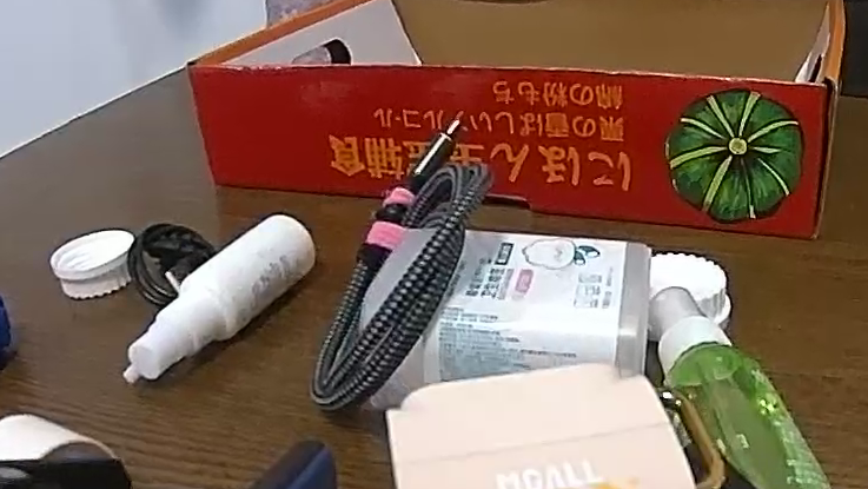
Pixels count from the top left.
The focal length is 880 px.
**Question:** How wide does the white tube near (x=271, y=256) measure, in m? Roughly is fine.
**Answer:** 0.03 m wide.

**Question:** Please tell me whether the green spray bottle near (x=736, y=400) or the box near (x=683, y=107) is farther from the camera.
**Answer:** It would be the box.

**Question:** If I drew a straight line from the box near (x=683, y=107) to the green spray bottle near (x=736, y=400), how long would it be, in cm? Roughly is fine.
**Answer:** approx 17 cm

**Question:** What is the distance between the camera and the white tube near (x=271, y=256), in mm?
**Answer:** 342 mm.

